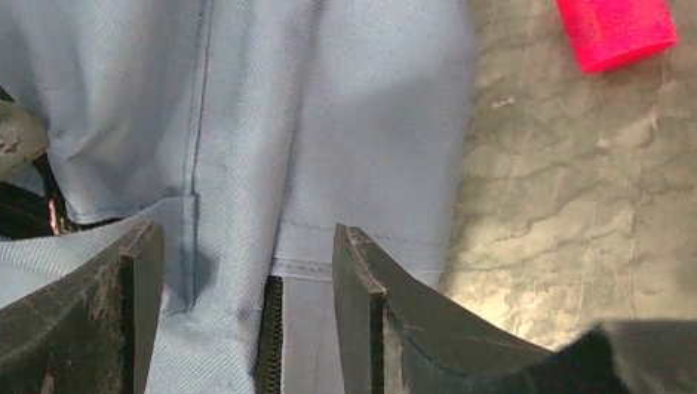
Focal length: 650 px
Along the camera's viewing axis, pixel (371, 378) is 3.6 in out.
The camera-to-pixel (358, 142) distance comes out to 7.5 in.
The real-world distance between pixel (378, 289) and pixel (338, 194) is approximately 3.5 in.
